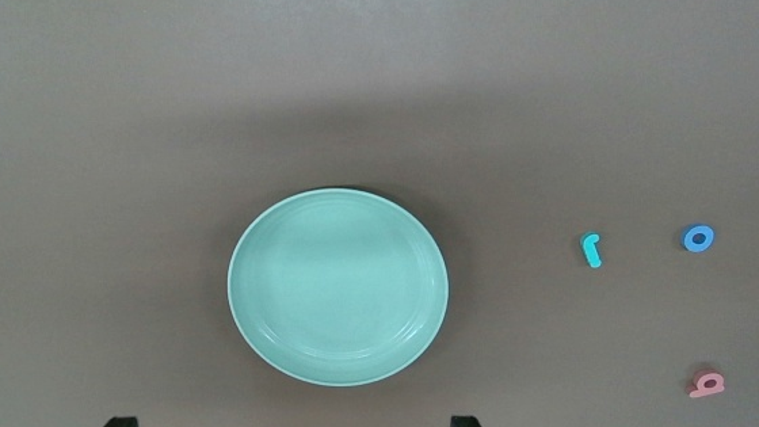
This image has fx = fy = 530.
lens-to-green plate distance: 19 inches
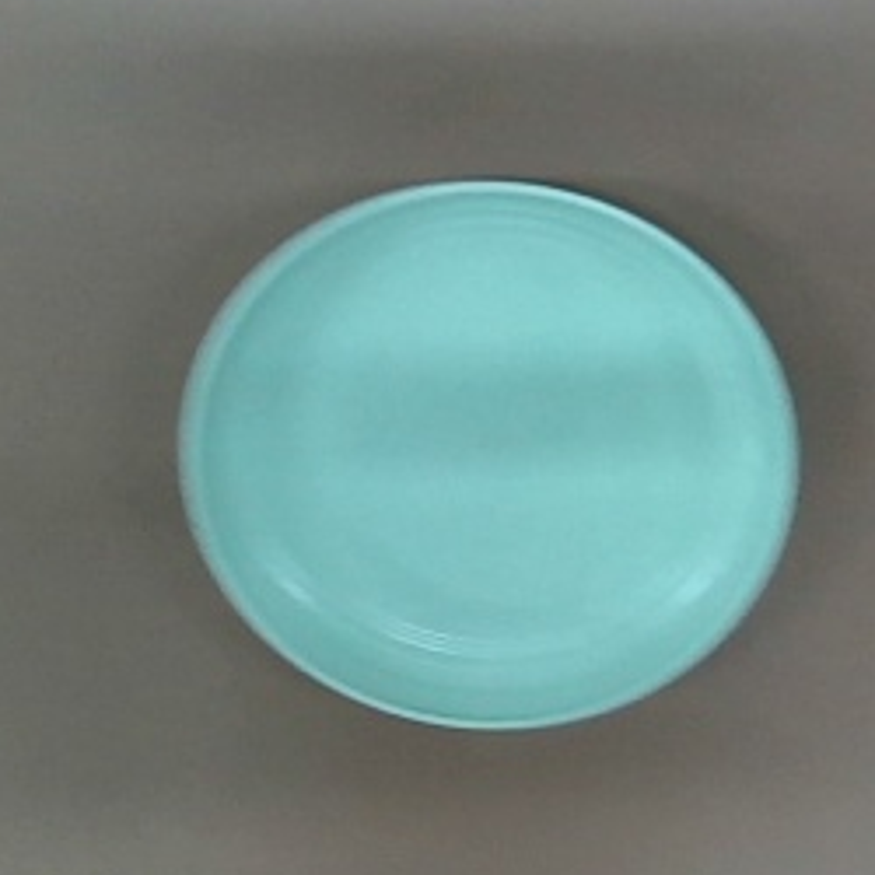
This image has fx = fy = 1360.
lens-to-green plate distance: 18 inches
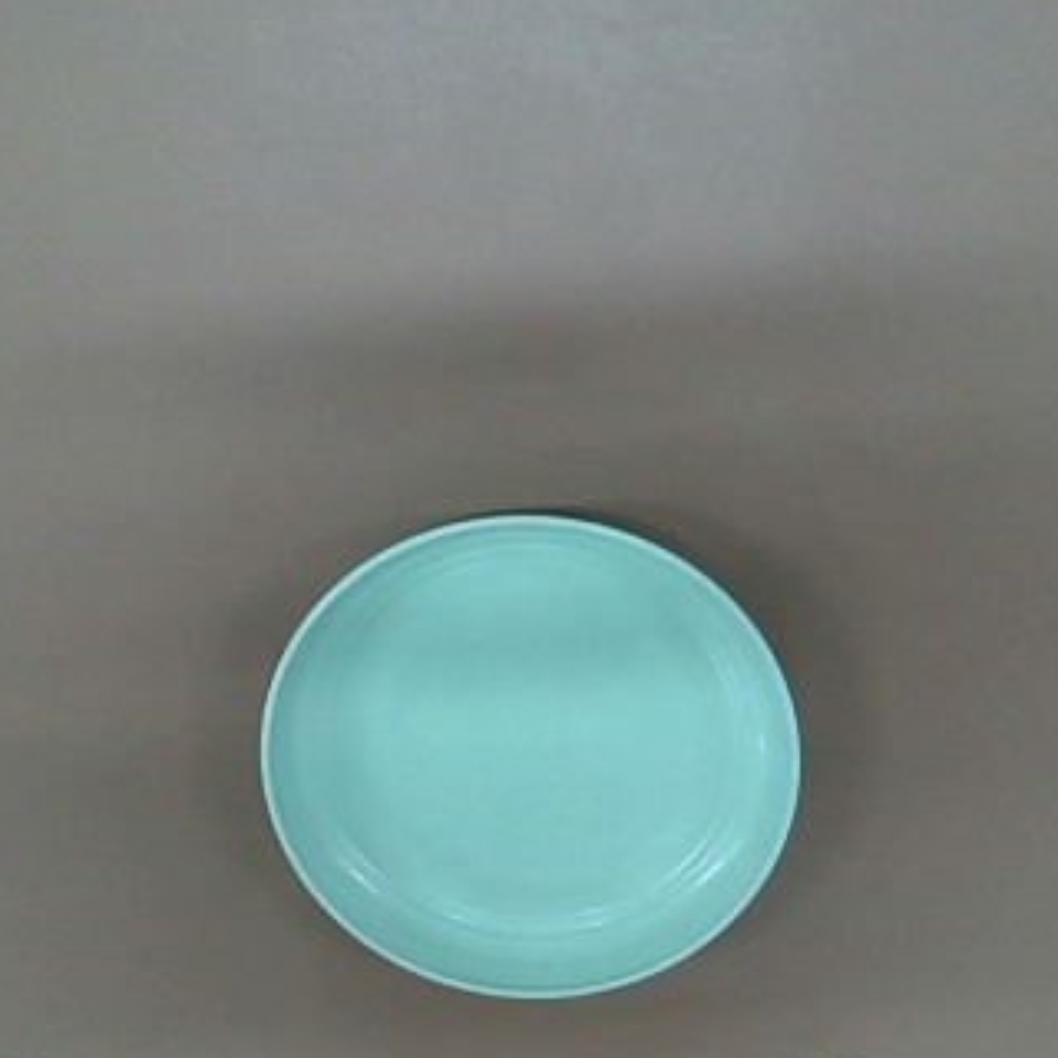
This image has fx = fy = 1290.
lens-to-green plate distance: 19 inches
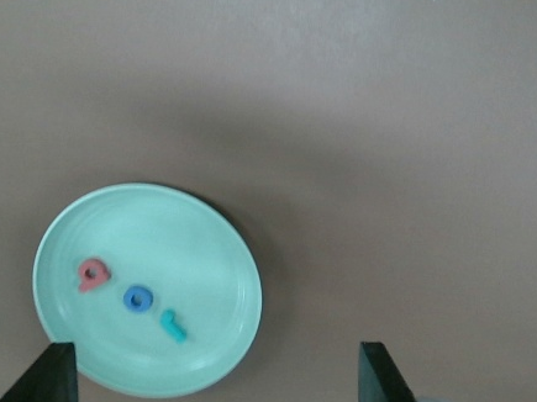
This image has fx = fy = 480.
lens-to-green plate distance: 16 inches
